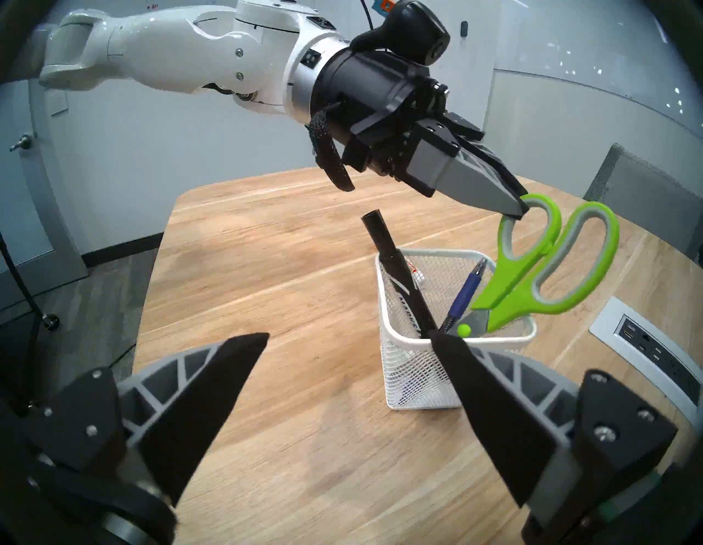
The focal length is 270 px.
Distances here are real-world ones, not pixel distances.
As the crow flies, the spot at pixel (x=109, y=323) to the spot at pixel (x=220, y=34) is 1.6 m.
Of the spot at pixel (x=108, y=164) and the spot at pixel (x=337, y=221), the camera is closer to the spot at pixel (x=337, y=221).
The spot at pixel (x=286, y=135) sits 1.9 m from the camera.
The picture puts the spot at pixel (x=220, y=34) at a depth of 0.2 m.
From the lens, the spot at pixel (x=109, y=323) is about 1.2 m away.
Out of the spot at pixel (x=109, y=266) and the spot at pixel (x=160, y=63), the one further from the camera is the spot at pixel (x=109, y=266).
